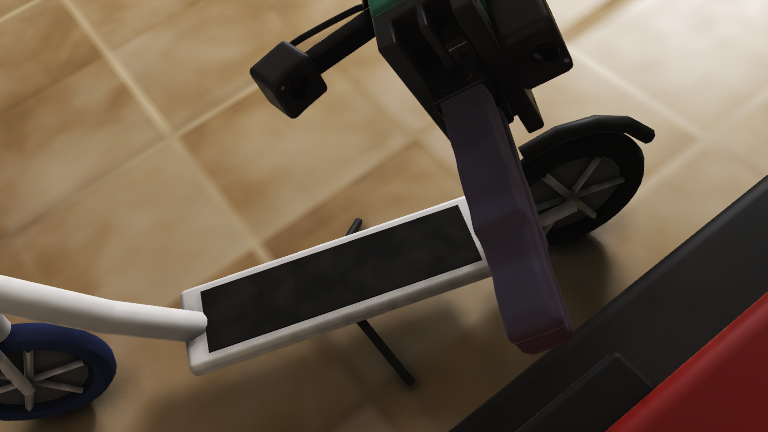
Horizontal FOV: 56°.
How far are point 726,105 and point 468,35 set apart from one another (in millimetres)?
931

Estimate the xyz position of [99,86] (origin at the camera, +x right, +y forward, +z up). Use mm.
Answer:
(-530, 1343, 241)

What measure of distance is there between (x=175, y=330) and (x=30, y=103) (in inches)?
28.41

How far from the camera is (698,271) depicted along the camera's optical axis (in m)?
0.29

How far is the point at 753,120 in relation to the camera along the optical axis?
1.04m

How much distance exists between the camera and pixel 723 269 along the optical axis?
0.29 meters

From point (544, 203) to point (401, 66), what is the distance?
648 millimetres

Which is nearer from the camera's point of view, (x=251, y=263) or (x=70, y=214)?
(x=251, y=263)

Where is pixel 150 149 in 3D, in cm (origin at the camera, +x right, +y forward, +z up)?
(-39.5, 122.1, 11.3)

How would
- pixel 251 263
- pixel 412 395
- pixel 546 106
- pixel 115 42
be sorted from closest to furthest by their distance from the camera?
1. pixel 412 395
2. pixel 251 263
3. pixel 546 106
4. pixel 115 42

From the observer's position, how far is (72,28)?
1467 mm

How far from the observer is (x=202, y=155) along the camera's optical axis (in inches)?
46.88

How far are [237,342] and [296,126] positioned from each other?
1.444 feet

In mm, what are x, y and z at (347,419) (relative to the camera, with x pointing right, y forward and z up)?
(-45, 883, -249)

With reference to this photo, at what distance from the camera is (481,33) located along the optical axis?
265mm

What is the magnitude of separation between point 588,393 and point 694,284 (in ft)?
0.41

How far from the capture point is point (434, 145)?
3.658ft

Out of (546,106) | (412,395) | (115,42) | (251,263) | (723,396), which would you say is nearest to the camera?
(723,396)

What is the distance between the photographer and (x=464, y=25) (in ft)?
0.86

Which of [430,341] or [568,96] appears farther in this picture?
[568,96]

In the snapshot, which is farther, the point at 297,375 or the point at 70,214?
the point at 70,214

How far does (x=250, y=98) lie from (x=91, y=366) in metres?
0.55

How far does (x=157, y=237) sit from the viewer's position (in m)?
1.10
